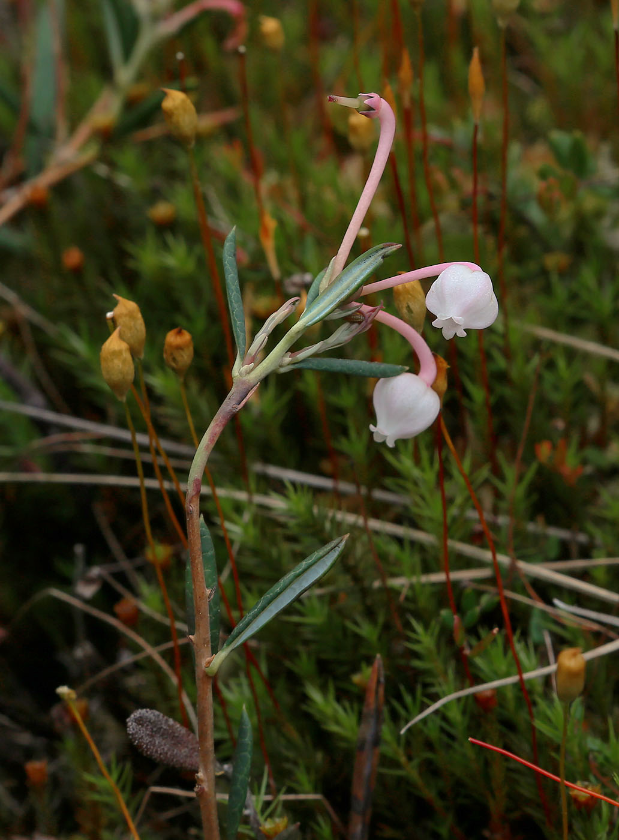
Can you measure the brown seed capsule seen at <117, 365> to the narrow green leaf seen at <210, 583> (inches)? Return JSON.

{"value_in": 0.8}

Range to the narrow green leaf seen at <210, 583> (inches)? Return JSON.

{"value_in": 3.7}

